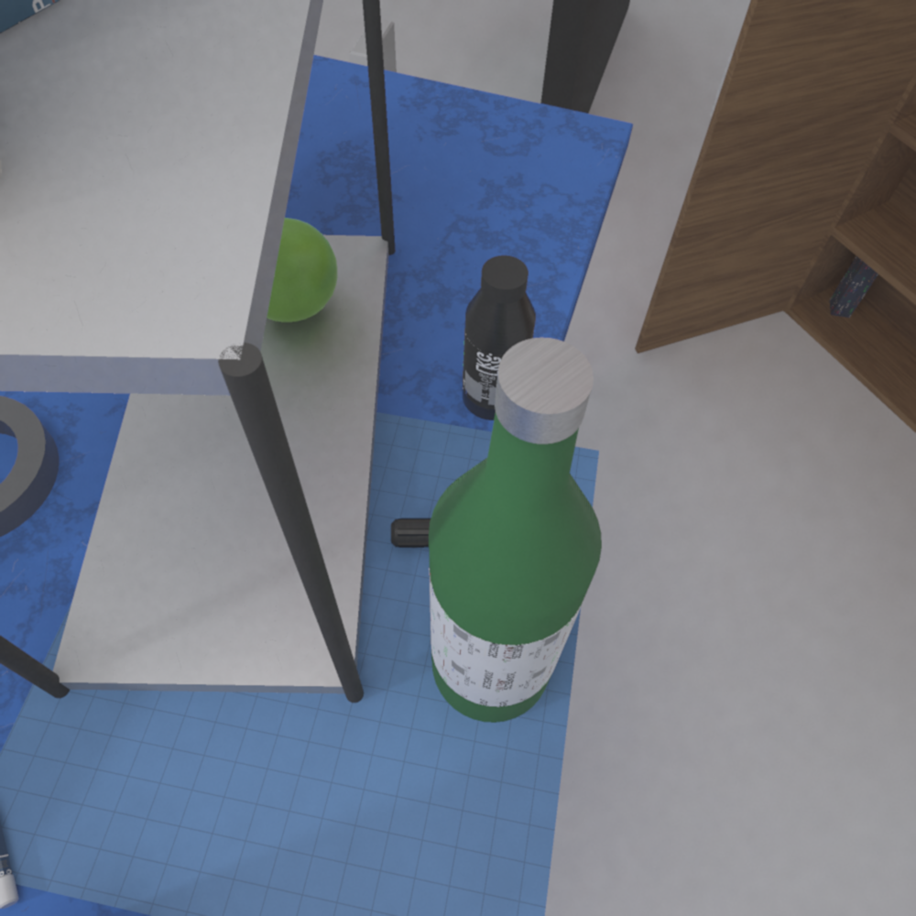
Identify whichever of pixel <32, 231> and the bottle at <494, 330> lies farther from the camera. Between the bottle at <494, 330> and pixel <32, 231>, the one that lies farther from the camera is the bottle at <494, 330>.
How far into the scene is pixel <359, 241>, counting from the camera? Pixel <359, 241> has a depth from the camera of 675 millimeters.
Which one is deeper in the image, pixel <370, 278> or pixel <543, 699>? Depth comparison of pixel <543, 699> and pixel <370, 278>: the farther is pixel <370, 278>.
